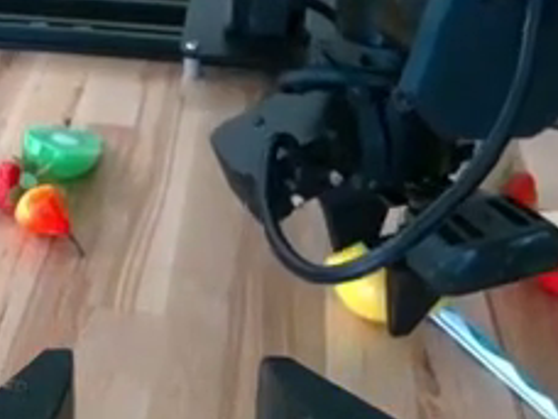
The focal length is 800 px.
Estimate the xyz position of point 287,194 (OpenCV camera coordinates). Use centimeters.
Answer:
(0.2, -0.6, 35.9)

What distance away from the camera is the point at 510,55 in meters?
0.282

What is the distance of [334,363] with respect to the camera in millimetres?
430

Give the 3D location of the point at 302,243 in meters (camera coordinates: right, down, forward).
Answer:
(0.012, 0.021, 0.497)

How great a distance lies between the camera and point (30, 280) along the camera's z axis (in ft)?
1.449

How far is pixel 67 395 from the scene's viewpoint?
0.088 metres

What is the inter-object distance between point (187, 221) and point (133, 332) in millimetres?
95

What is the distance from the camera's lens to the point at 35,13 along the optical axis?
0.653m

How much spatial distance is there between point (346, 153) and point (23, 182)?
0.687 ft

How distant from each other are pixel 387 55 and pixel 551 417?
20.1 centimetres

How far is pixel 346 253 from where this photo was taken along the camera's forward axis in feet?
1.484

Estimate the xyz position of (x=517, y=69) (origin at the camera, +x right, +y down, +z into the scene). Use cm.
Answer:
(7.4, -4.4, 28.2)

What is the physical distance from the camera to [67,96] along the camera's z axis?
1.907 ft

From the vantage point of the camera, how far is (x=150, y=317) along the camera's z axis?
43.5 centimetres

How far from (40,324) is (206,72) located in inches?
10.91

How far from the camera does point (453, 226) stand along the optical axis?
348 millimetres

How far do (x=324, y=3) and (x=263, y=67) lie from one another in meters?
0.062
